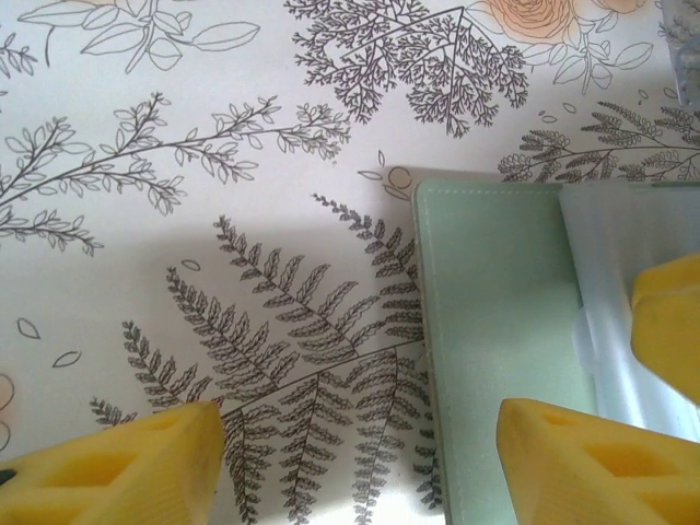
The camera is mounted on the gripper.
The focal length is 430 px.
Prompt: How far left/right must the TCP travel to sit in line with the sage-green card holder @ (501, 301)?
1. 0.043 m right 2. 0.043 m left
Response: 1

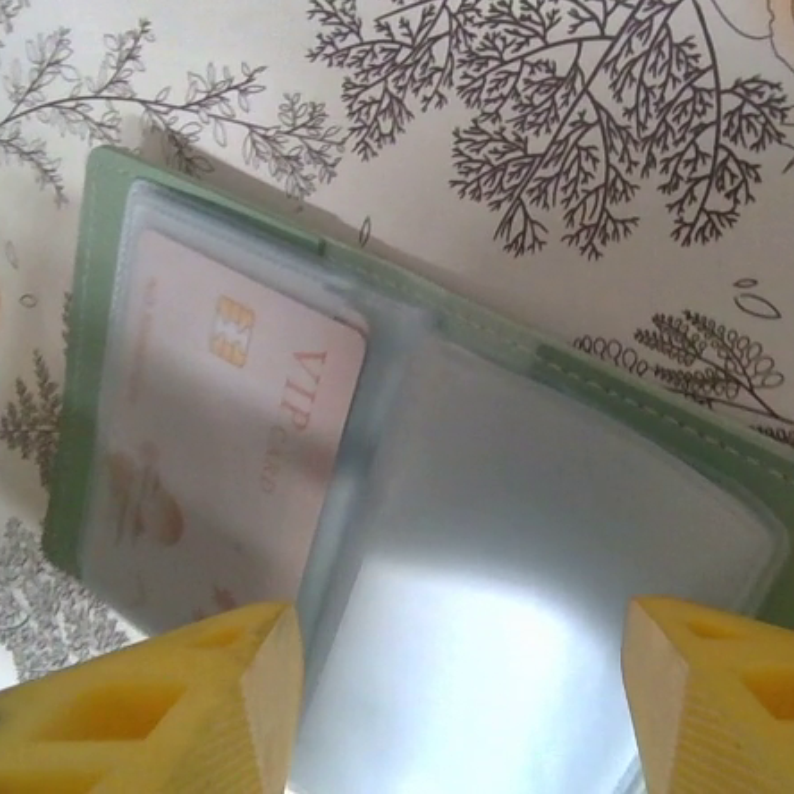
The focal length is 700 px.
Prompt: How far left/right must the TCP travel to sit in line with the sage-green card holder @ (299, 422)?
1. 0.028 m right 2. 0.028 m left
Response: 2

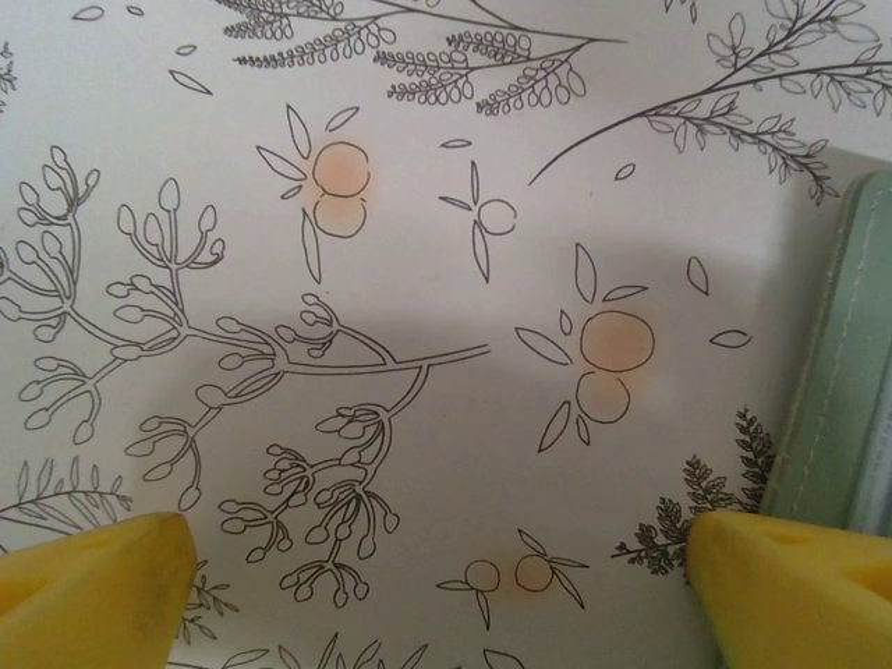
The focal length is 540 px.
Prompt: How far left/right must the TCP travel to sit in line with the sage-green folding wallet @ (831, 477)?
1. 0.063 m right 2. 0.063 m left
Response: 1

